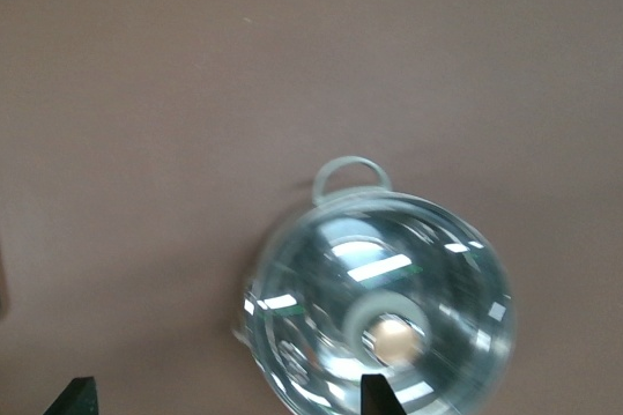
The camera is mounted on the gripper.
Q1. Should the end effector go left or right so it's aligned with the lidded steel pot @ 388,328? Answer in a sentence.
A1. For alignment with the lidded steel pot @ 388,328, the direction of travel is right.

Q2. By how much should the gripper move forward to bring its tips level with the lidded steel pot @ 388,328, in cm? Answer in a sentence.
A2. The approach depth from the fingertips to the lidded steel pot @ 388,328 is about 21.0 centimetres.

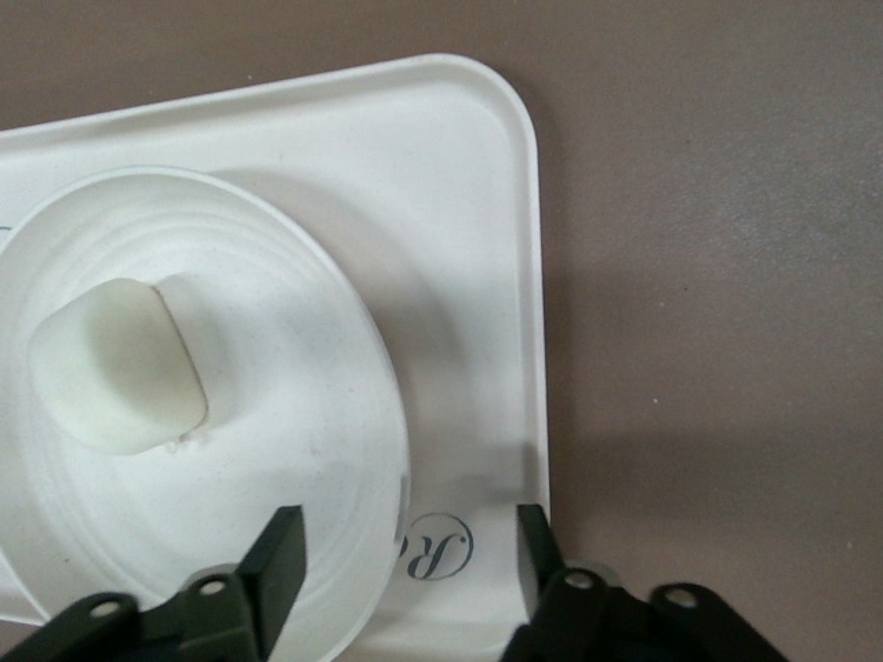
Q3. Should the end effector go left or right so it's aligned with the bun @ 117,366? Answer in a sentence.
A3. For alignment with the bun @ 117,366, the direction of travel is left.

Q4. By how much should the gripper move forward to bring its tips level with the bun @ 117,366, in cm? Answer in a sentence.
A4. The approach depth from the fingertips to the bun @ 117,366 is about 1.9 centimetres.

